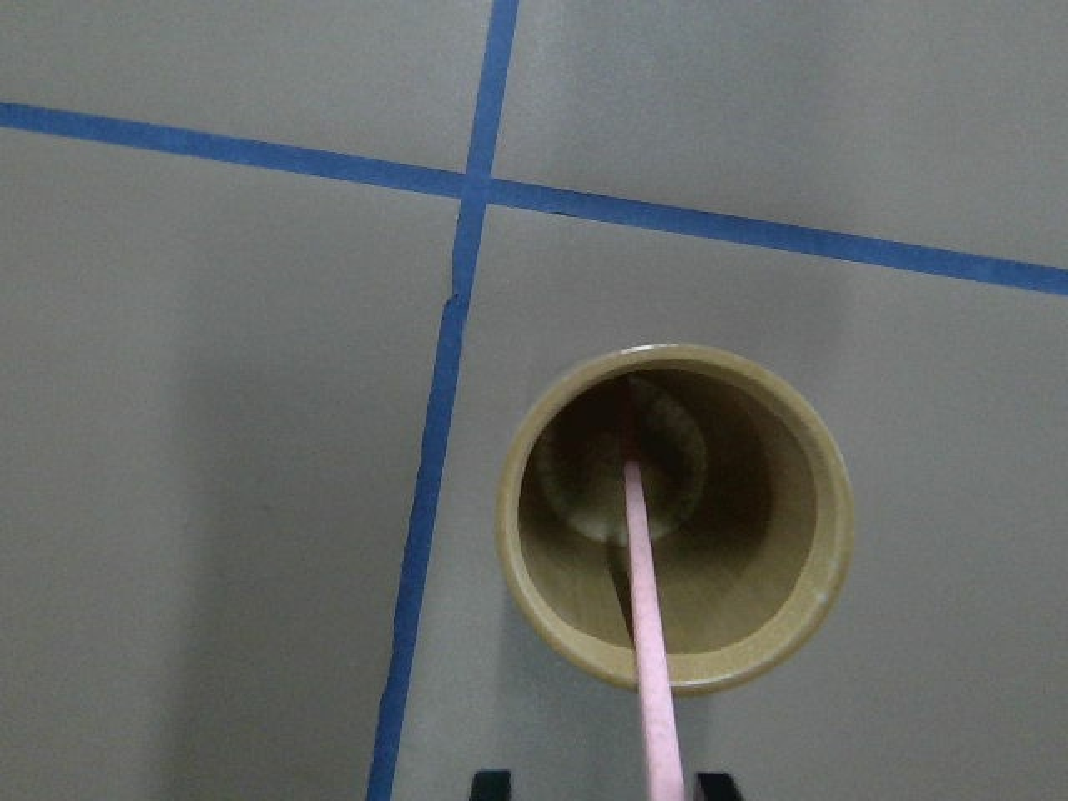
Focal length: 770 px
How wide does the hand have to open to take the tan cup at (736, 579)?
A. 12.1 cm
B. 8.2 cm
B.
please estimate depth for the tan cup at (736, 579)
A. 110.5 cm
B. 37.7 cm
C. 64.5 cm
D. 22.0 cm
D.
